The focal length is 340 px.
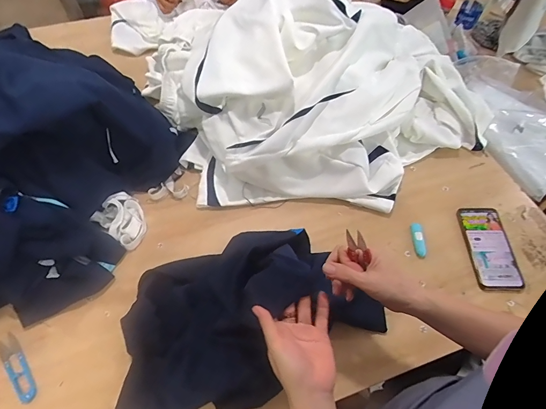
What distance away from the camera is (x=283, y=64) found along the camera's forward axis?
0.603 metres

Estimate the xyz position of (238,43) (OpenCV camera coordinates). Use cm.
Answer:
(-6.6, -30.9, 65.0)

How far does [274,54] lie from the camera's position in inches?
23.95

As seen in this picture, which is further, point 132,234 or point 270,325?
point 132,234

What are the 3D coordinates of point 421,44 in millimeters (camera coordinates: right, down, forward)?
(349, -375, 795)

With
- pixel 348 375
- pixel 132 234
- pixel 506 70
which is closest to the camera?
pixel 348 375

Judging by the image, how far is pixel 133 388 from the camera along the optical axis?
0.472 metres

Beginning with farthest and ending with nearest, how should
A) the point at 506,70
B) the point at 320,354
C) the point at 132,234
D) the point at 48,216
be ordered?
the point at 506,70 > the point at 132,234 > the point at 48,216 > the point at 320,354

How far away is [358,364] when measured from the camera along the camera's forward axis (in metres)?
0.534

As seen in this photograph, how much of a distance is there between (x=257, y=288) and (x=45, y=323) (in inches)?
15.51

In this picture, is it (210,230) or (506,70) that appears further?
(506,70)

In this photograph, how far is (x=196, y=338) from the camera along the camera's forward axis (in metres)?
0.505

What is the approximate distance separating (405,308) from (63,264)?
21.62 inches

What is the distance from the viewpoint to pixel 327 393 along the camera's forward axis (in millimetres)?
360

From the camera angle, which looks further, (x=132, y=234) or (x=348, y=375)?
(x=132, y=234)

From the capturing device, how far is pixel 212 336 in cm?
49.3

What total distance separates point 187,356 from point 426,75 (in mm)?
708

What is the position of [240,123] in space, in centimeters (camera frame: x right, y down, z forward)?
(-6.3, -15.3, 64.5)

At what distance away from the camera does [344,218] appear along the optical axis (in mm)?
670

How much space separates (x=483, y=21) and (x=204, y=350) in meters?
1.204

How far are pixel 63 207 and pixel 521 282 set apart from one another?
0.804 metres

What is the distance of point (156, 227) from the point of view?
665 millimetres

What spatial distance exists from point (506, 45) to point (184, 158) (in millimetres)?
859
